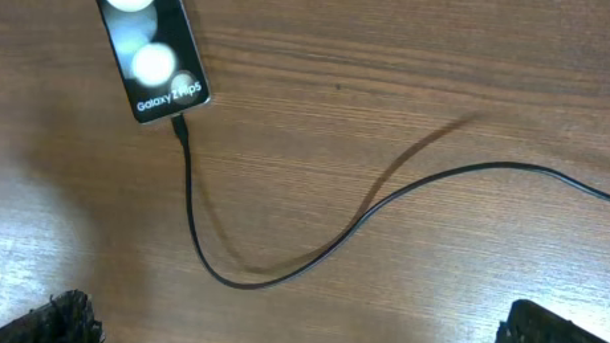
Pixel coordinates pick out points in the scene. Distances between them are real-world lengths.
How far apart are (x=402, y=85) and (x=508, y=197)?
11.8 centimetres

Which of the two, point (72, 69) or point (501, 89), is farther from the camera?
point (72, 69)

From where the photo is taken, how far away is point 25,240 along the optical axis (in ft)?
1.315

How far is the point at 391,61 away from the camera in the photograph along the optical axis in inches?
13.00

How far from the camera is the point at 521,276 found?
0.336m

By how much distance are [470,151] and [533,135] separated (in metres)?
0.047

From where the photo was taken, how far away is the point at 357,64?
334 millimetres

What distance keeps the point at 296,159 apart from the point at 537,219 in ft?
0.628

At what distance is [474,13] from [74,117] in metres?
0.342

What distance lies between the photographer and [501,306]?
0.341 meters

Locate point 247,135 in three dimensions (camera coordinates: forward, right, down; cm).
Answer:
(35.5, -4.7, -3.0)

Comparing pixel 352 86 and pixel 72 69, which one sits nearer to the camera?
pixel 352 86

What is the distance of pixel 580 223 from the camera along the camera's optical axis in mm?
324

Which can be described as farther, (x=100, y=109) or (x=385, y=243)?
(x=100, y=109)

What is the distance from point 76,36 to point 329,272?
0.297m

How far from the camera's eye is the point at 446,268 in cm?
34.4

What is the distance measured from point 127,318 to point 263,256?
144mm

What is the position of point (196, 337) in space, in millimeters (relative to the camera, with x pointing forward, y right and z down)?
(385, -96, 147)

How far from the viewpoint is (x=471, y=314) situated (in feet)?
1.133

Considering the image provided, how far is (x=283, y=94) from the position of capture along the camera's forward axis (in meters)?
0.346

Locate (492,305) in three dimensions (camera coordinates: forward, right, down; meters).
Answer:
(0.342, 0.148, 0.106)
